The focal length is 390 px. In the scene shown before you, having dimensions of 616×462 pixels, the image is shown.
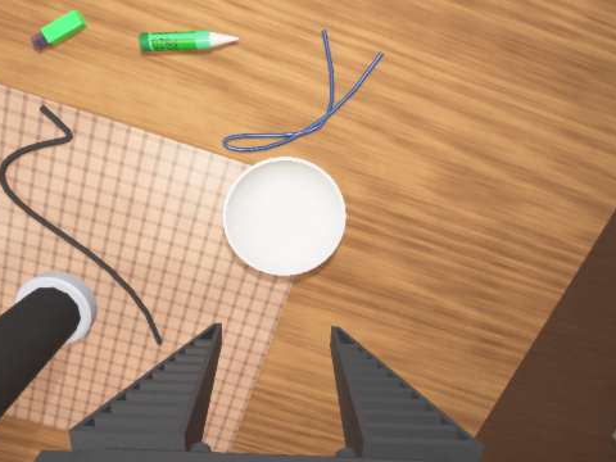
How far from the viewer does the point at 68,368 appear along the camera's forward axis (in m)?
0.481

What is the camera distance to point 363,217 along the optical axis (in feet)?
1.477

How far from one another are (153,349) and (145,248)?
5.37 inches

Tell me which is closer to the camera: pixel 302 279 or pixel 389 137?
pixel 389 137

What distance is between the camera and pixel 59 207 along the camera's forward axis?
418 mm

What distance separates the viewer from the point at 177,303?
1.520ft

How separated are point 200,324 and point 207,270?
73 mm

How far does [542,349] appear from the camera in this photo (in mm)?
1522

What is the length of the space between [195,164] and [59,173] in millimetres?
150

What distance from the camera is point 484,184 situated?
44.9 cm

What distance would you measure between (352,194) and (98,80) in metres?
0.292

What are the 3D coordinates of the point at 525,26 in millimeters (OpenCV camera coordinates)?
(208, -197, 403)

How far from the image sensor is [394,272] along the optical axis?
47.4 centimetres

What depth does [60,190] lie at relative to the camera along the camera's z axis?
41.2 centimetres

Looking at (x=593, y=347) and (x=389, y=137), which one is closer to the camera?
(x=389, y=137)

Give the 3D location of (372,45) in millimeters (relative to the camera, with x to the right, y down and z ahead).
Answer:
(63, -183, 397)

